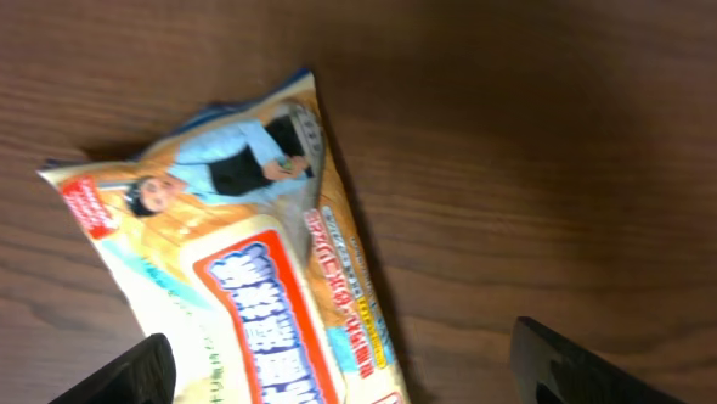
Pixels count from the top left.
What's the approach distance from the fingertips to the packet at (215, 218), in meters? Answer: I'd say 0.074 m.
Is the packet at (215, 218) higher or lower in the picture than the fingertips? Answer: In the picture, the packet at (215, 218) appears higher than the fingertips.
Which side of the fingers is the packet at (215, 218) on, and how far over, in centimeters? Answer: Maybe 4.8 cm left.
